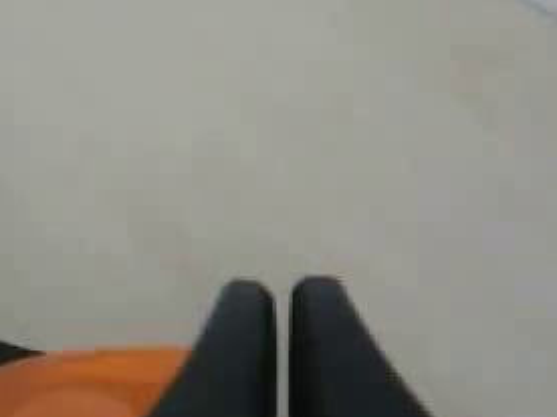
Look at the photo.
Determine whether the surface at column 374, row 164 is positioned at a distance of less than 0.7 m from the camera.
yes
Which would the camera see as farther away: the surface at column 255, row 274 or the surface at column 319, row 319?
the surface at column 255, row 274
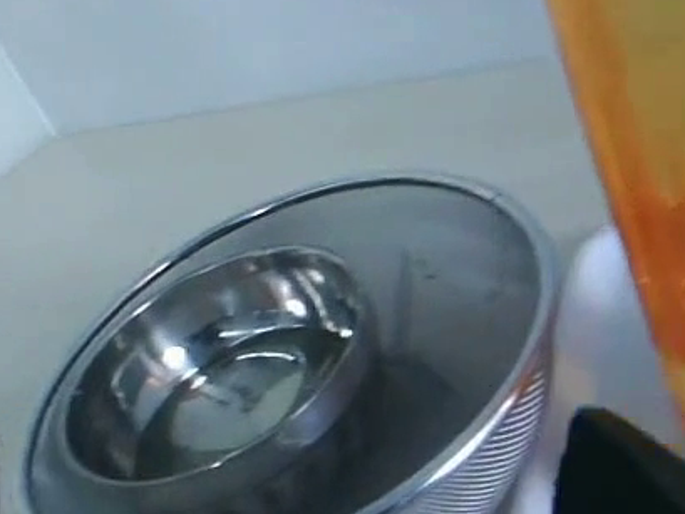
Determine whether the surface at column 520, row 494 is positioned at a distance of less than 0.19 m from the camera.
yes
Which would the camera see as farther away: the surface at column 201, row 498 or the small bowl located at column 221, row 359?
the small bowl located at column 221, row 359
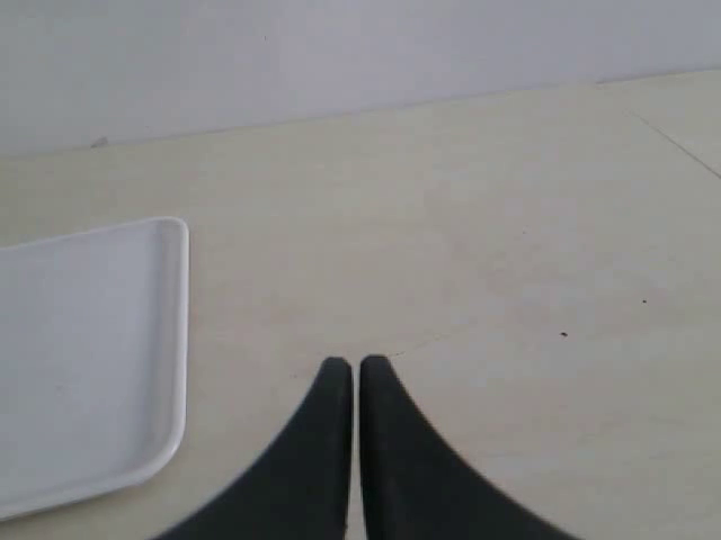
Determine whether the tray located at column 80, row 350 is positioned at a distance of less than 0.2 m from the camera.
no
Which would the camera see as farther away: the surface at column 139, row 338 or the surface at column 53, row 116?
the surface at column 53, row 116
